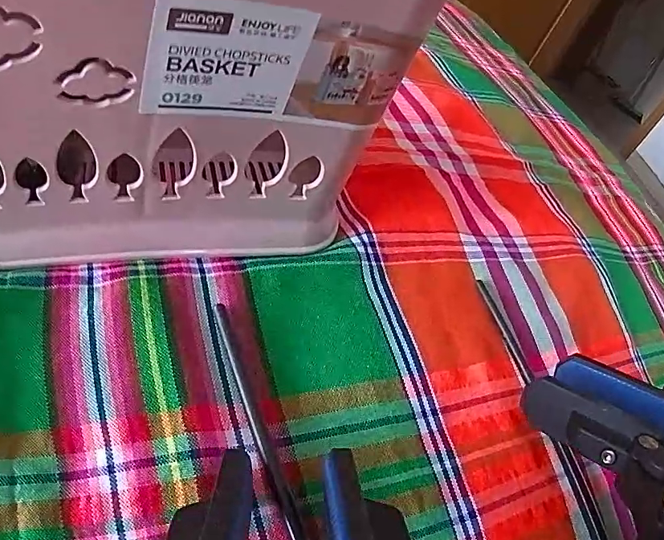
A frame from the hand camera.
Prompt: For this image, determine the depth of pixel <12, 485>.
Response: Its depth is about 9.7 centimetres.

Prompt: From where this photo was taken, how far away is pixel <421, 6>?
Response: The camera is 11.1 centimetres from pixel <421, 6>.

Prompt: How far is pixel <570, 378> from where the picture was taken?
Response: Maybe 16.8 centimetres.

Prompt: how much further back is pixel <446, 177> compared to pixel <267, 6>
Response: Approximately 13.2 centimetres.

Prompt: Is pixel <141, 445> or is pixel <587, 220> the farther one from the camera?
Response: The farther one is pixel <587, 220>.

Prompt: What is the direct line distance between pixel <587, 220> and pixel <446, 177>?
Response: My estimate is 10.3 centimetres.

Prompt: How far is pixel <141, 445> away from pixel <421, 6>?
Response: The distance is about 13.4 centimetres.

